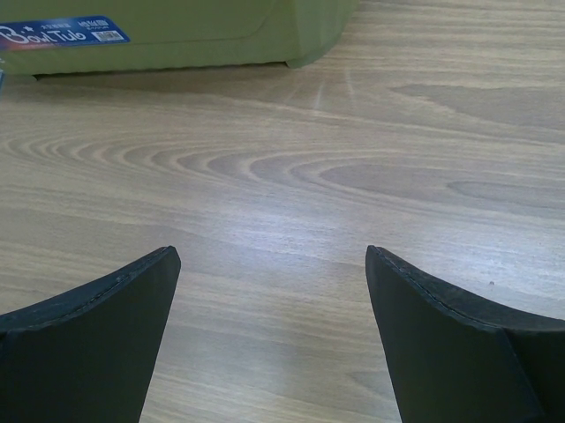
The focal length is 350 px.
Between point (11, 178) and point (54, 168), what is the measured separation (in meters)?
0.043

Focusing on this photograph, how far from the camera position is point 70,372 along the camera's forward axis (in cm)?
7.6

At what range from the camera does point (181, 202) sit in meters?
0.283

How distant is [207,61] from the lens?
268 mm

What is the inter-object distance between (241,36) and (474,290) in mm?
240

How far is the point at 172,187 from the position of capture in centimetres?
28.6

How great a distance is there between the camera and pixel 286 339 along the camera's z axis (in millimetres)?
255

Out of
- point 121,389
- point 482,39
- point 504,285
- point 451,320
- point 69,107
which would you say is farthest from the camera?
point 69,107

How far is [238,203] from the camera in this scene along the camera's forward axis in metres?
0.276

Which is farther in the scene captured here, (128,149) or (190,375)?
(128,149)

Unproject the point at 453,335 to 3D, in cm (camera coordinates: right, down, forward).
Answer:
(3.7, 2.6, 7.5)

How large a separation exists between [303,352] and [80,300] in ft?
0.632

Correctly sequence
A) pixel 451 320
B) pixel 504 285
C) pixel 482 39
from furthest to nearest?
pixel 482 39
pixel 504 285
pixel 451 320

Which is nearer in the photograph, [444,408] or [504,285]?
[444,408]

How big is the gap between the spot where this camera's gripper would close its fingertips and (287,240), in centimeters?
11.7

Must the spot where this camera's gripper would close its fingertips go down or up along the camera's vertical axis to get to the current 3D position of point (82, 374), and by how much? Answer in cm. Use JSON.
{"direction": "down", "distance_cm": 2.1}

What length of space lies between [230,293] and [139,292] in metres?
0.156

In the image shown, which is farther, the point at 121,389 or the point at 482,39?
the point at 482,39

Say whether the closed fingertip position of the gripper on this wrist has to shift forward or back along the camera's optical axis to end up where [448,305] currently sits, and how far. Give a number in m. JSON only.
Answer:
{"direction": "back", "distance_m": 0.067}

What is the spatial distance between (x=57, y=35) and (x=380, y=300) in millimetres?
260

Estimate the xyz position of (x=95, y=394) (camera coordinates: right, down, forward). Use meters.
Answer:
(-0.048, 0.045, 0.087)

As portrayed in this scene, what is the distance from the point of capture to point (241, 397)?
25.3 cm

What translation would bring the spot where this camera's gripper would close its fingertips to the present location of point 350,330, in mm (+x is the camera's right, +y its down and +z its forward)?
(54, 67, 100)

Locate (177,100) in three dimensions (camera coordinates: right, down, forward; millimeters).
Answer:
(-93, -100, 297)

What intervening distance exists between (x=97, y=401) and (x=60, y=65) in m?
0.285

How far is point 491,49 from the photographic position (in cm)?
26.7

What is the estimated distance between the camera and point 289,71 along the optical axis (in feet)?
0.944
